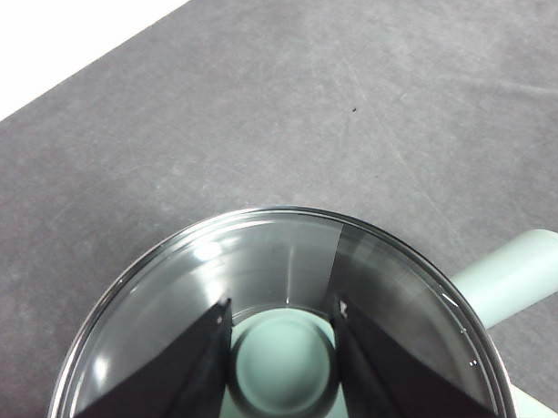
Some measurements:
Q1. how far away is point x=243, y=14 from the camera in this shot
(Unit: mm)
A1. 536

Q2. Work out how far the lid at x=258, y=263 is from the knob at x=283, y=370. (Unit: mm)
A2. 87

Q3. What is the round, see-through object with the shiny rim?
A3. A glass pot lid

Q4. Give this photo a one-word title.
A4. Cookware

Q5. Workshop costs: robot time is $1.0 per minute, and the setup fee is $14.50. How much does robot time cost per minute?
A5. Robot time costs $1.0 per minute.

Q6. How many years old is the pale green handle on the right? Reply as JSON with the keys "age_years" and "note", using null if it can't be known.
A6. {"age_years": null, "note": "The photo can't show how old the handle is."}

